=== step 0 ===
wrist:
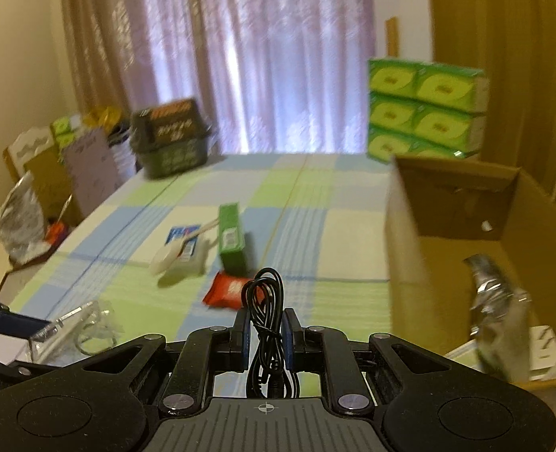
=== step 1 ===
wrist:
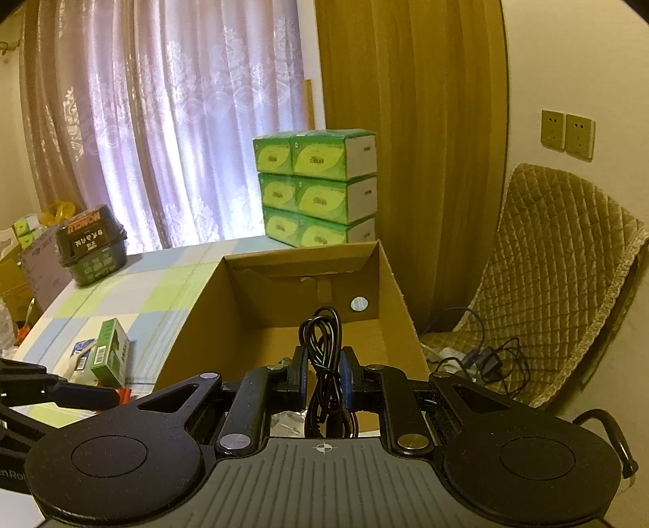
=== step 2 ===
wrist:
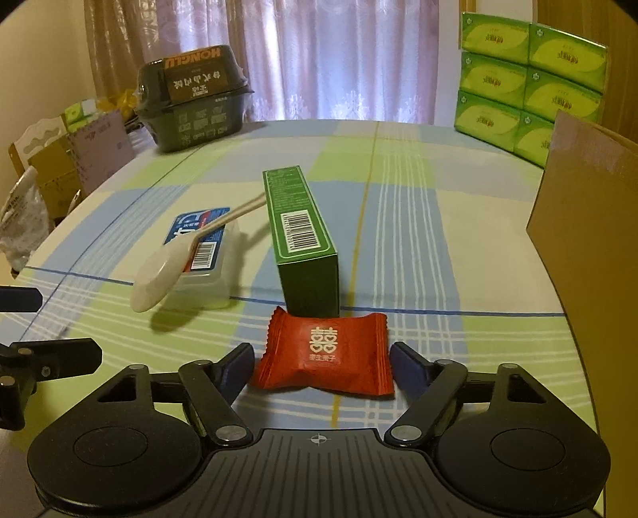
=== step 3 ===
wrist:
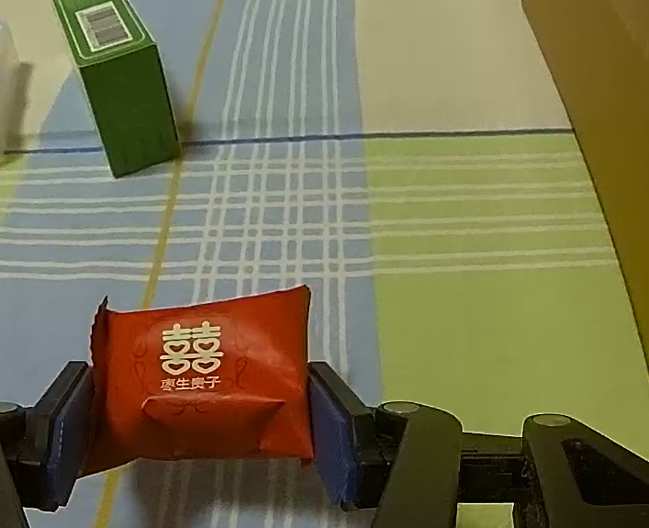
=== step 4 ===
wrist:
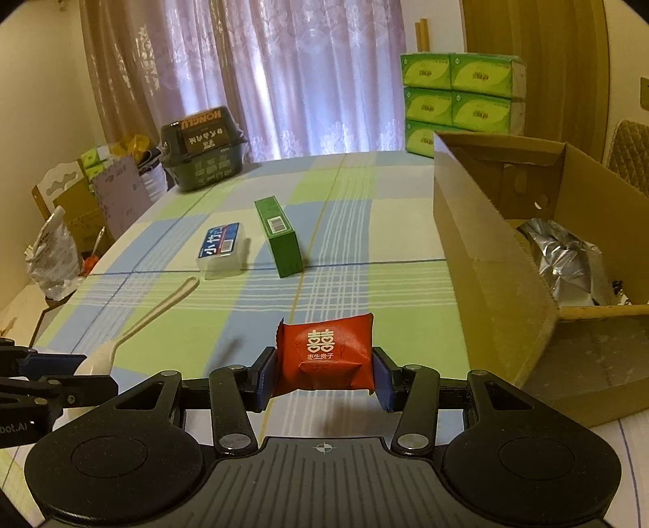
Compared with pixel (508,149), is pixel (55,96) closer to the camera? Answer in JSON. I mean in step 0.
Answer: {"estimate": false}
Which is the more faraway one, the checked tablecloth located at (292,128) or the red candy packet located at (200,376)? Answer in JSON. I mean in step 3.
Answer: {"estimate": "checked tablecloth"}
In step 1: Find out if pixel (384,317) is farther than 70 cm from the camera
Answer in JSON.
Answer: {"estimate": false}
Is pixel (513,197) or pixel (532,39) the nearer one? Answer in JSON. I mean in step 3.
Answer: {"estimate": "pixel (513,197)"}
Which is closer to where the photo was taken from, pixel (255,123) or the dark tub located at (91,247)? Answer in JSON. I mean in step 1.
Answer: {"estimate": "dark tub located at (91,247)"}
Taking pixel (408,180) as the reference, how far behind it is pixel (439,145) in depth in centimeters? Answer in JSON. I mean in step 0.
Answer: {"estimate_cm": 14.5}
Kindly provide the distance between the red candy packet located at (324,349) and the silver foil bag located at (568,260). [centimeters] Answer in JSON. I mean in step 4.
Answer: {"estimate_cm": 23.3}
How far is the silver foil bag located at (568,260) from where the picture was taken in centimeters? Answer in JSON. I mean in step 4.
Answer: {"estimate_cm": 20.5}
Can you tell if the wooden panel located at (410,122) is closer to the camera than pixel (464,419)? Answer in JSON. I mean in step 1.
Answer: {"estimate": false}
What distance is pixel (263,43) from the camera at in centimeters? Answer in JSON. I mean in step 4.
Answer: {"estimate_cm": 114.7}
